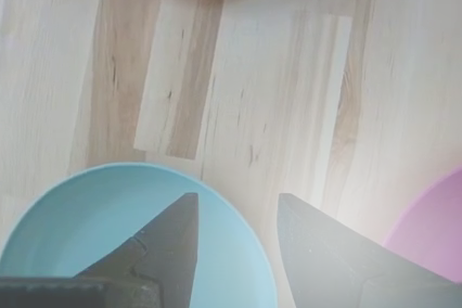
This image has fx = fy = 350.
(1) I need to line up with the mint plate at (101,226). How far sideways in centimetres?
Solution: 8.6 cm left, roughly.
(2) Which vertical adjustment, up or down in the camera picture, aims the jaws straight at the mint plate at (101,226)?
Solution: Looks like down.
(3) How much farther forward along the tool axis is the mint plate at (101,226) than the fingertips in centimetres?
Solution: 11.3 cm.
